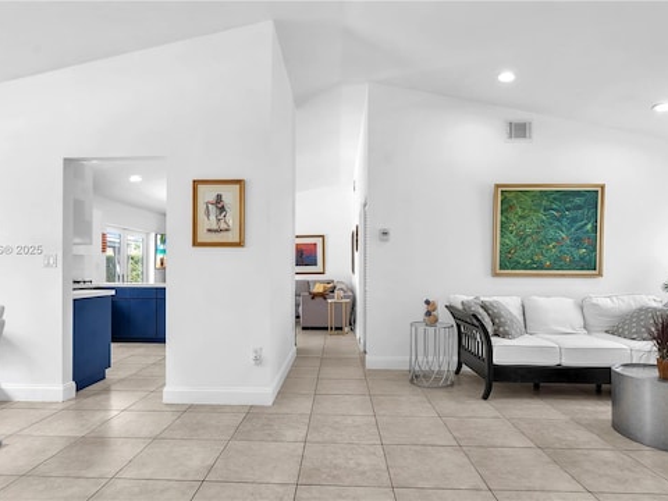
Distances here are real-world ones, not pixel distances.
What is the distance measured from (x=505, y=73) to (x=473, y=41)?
65 cm

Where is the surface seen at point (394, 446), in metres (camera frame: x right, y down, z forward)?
(0.38, 1.23, 3.02)

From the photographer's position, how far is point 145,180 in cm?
776

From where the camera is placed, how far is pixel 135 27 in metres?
3.53

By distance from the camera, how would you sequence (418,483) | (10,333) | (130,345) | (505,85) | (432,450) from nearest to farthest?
(418,483) → (432,450) → (10,333) → (505,85) → (130,345)

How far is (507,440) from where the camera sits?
10.4 feet

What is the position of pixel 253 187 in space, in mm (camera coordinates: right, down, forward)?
(-657, -517, 3859)

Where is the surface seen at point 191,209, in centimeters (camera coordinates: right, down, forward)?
(-117, -33, 383)

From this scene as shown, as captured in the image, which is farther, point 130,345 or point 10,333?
point 130,345

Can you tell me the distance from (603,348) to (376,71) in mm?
3335

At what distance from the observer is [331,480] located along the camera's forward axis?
8.21 feet

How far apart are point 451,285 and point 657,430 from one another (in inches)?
95.6

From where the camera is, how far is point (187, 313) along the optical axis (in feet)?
12.5

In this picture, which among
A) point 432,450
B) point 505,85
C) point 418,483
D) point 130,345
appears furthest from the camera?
point 130,345

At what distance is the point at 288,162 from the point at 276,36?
141 centimetres

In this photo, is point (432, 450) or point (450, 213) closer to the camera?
point (432, 450)

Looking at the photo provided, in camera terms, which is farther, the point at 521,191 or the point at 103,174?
the point at 103,174

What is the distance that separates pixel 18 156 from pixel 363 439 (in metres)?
3.56

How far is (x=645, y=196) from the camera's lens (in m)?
5.31

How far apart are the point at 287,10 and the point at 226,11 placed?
0.48m

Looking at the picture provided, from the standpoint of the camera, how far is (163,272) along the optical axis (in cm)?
1116

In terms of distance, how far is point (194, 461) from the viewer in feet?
8.87

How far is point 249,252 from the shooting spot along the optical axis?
12.6 ft
